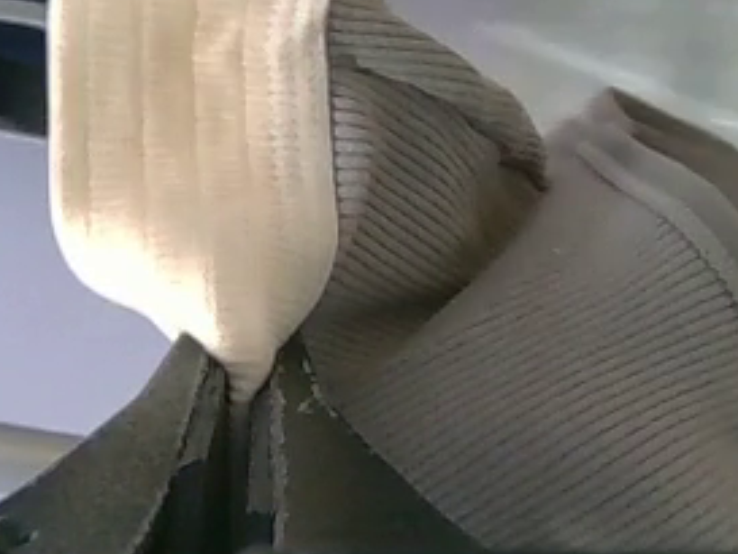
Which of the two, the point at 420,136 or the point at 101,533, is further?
the point at 420,136

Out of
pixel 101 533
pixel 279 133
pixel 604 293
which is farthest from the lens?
pixel 604 293

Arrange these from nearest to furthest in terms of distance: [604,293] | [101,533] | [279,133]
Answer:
[101,533] → [279,133] → [604,293]

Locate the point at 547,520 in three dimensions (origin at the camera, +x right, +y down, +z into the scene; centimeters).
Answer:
(2.3, 3.2, 14.2)

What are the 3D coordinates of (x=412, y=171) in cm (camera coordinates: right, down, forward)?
(0.6, -1.4, 14.0)

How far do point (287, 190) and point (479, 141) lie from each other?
32mm

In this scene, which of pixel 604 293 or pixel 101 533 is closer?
pixel 101 533

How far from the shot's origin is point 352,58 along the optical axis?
134mm

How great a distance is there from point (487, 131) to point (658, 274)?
33 millimetres

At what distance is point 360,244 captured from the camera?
13.8 cm

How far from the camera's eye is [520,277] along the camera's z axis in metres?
0.152

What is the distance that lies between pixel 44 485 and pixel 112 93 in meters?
0.060

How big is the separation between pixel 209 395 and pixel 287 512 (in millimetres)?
32

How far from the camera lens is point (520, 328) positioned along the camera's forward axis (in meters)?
0.148

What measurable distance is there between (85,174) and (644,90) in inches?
14.50

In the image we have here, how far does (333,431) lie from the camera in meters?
0.101

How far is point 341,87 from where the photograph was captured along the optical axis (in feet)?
0.438

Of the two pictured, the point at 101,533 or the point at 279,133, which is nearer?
the point at 101,533

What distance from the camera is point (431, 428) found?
0.475ft

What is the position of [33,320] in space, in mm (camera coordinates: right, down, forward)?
(-178, 23, 552)

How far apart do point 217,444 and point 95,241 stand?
0.130 feet

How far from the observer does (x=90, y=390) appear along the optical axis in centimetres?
56.7

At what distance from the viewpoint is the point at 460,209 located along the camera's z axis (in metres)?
0.147
